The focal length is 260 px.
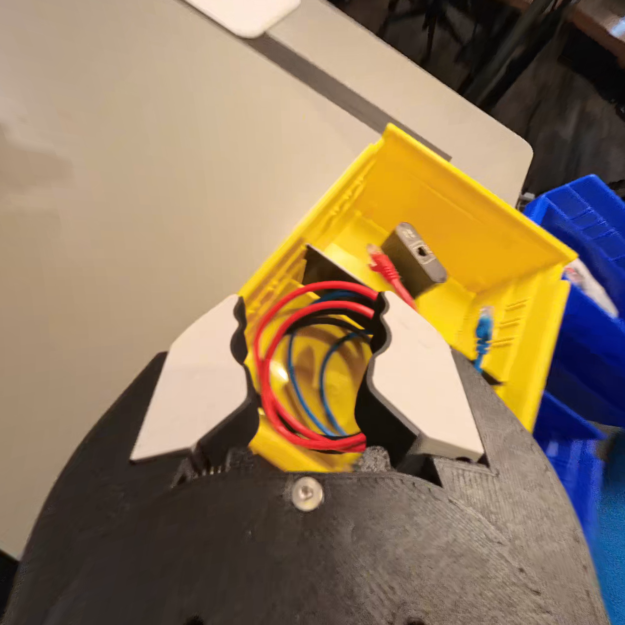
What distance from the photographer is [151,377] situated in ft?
0.26

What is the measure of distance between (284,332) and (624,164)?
3.35 m

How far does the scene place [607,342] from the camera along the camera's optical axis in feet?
0.97

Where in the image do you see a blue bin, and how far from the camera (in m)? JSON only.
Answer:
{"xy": [591, 304], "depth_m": 0.275}

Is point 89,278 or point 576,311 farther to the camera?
point 576,311

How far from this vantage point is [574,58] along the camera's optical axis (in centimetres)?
107.3

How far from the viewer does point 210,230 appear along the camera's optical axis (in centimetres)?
28.7

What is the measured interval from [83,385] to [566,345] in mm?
523

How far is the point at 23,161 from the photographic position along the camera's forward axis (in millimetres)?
264

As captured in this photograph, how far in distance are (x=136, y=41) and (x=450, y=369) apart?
51.7cm

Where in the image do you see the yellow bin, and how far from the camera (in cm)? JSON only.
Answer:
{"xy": [439, 189], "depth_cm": 26.0}

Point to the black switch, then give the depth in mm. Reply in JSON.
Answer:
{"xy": [414, 260], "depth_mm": 271}

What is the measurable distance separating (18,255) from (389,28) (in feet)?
8.79

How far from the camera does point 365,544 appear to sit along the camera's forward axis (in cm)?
4.4

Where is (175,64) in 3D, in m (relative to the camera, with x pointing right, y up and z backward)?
(-0.176, 0.320, -0.338)

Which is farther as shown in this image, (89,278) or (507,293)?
(507,293)

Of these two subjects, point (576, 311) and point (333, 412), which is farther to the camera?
point (576, 311)

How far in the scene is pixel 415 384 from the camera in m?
0.08

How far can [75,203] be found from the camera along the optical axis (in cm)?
26.4

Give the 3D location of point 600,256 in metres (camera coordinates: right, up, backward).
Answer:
(0.448, 0.087, -0.408)
